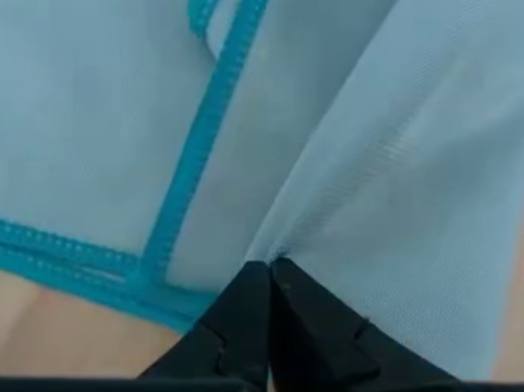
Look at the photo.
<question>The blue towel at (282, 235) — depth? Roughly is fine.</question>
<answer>5 inches</answer>
